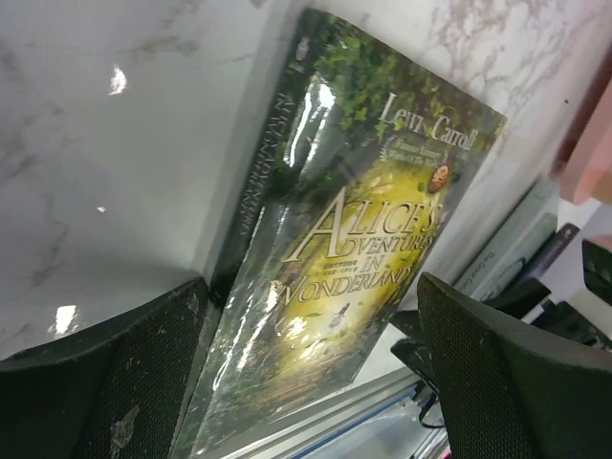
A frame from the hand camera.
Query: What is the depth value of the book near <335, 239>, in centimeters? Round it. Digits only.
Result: 16
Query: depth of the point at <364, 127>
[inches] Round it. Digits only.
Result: 5
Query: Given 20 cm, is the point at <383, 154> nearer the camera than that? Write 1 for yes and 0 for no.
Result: 1
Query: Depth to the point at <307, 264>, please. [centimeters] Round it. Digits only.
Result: 16
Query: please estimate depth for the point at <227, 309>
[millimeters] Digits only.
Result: 143
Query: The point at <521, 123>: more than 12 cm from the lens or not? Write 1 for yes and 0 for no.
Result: 1
